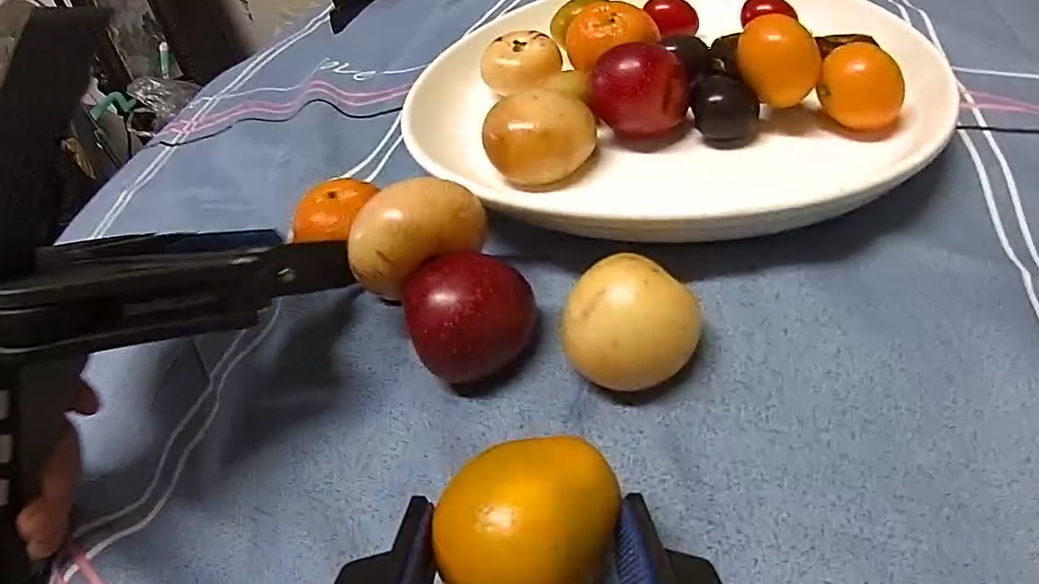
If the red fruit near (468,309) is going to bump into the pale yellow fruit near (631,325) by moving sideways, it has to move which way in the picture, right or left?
Right.

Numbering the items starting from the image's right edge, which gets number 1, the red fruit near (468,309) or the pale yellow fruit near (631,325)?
The pale yellow fruit.

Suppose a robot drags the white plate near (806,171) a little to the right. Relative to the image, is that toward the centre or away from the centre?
Away from the centre.

